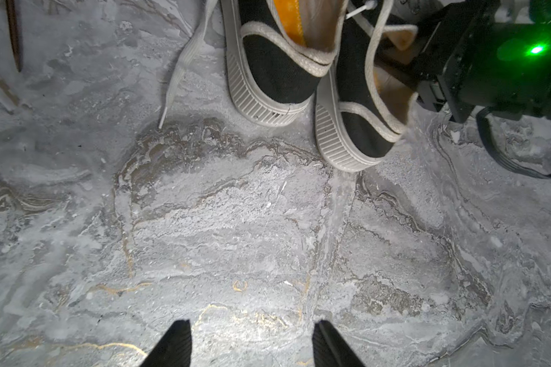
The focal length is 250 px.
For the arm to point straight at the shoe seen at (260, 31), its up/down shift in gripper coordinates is 10.6 centimeters up.
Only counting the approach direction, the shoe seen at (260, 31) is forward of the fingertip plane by 15.3 centimeters.
